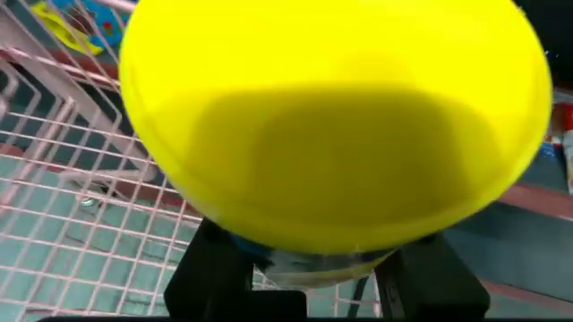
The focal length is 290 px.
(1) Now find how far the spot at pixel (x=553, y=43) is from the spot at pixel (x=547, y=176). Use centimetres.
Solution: 27.8 cm
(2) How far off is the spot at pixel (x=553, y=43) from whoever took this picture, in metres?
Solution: 0.551 m
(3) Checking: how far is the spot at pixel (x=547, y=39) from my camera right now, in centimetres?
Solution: 54.5 cm
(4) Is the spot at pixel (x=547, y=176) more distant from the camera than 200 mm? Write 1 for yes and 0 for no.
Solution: 1
